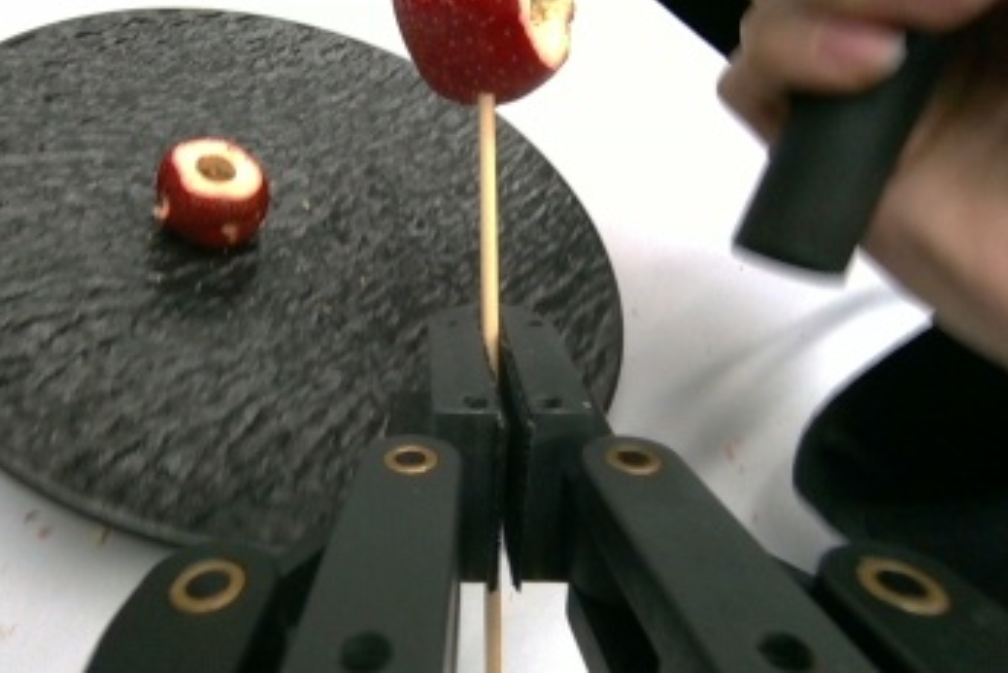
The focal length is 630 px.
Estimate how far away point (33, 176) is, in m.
0.171
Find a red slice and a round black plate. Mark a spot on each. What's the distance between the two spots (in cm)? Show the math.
Red slice: pixel (482, 21), depth ≈ 8.6 cm
Round black plate: pixel (167, 374), depth ≈ 15.1 cm
Difference in the image plane ≈ 8.7 cm
Depth difference = 15.1 − 8.6 = 6.5 cm
Distance = √(difference in the image plane² + depth difference²) = √(8.7² + 6.5²) = 10.9 cm
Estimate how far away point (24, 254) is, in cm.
15.5
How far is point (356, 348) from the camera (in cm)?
17.9
